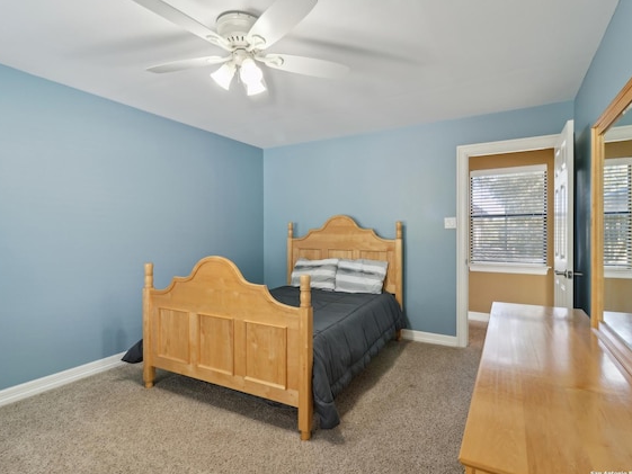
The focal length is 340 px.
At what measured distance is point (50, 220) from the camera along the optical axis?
2594mm

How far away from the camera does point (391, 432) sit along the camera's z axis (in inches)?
78.2

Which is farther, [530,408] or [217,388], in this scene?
[217,388]

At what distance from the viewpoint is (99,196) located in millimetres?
2883

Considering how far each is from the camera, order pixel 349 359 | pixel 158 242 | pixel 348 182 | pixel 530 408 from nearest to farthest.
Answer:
pixel 530 408 < pixel 349 359 < pixel 158 242 < pixel 348 182

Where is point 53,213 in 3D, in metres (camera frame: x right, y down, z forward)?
(-1.96, -0.18, 2.61)

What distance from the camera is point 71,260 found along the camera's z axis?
2718 mm

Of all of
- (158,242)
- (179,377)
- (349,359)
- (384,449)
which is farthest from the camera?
(158,242)

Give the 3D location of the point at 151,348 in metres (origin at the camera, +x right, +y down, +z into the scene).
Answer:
(-1.23, 0.84, 2.59)

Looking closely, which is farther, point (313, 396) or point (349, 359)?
point (349, 359)

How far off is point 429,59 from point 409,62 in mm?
129

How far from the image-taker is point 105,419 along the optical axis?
7.16 ft

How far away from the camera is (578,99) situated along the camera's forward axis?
264 centimetres

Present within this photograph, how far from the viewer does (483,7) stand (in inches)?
65.2

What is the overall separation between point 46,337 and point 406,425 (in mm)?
2642

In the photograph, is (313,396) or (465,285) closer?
(313,396)

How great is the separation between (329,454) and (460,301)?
2.15 meters

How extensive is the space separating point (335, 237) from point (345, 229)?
0.51 ft

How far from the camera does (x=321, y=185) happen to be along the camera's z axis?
4175mm

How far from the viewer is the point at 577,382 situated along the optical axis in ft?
3.66

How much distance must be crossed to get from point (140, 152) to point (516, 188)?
4222 millimetres

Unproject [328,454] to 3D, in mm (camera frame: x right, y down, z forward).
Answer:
(69, 1160, 1812)

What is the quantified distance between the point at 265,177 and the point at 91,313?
2545 mm
